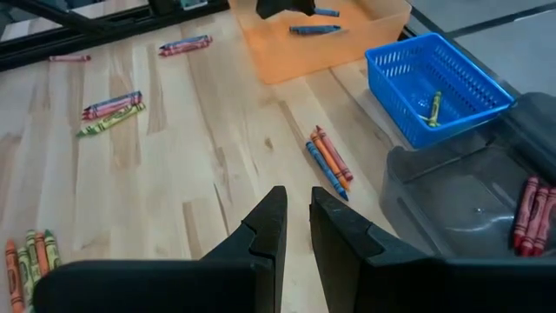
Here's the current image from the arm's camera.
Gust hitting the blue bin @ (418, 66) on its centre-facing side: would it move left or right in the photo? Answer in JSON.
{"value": "right"}
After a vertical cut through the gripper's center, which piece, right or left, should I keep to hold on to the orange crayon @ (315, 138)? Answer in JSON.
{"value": "right"}
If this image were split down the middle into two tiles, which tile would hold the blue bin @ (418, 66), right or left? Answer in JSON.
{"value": "right"}
